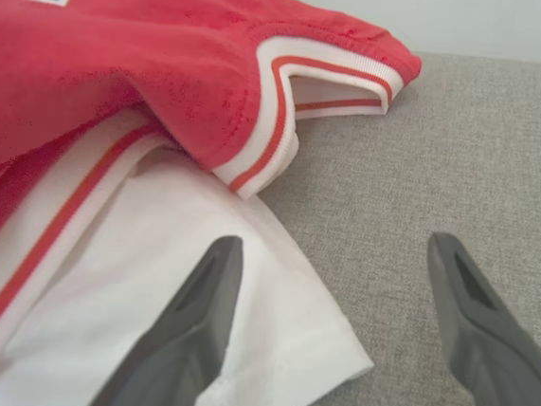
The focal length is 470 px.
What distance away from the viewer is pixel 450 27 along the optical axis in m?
0.42

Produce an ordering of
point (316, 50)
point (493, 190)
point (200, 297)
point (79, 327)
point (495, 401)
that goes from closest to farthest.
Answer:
point (495, 401) → point (200, 297) → point (79, 327) → point (493, 190) → point (316, 50)

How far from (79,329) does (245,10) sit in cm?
13.0

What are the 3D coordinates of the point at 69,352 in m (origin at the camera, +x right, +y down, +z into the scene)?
(-0.052, 0.039, 0.127)

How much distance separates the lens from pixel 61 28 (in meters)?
0.12

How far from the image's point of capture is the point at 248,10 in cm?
19.1

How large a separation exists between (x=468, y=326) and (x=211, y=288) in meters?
0.05

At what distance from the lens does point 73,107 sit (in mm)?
118

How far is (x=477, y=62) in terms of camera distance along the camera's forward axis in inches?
11.06

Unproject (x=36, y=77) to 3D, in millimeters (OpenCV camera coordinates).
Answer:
(-50, -27, 112)

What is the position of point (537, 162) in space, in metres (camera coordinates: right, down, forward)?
(0.123, -0.020, 0.196)

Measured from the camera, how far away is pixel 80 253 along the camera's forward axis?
0.14 m

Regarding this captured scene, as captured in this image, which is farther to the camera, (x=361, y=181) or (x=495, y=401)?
(x=361, y=181)

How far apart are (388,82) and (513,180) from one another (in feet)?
0.25

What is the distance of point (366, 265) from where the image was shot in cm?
16.6

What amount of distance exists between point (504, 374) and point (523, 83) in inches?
9.51

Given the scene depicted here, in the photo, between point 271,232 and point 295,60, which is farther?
point 295,60

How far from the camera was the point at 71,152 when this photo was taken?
0.14 meters

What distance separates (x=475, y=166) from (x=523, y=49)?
10.96 inches

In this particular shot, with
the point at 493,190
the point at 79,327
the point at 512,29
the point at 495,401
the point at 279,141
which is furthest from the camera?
the point at 512,29

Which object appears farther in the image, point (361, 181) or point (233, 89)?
point (361, 181)

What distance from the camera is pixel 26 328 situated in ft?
0.42

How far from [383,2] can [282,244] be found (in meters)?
0.35
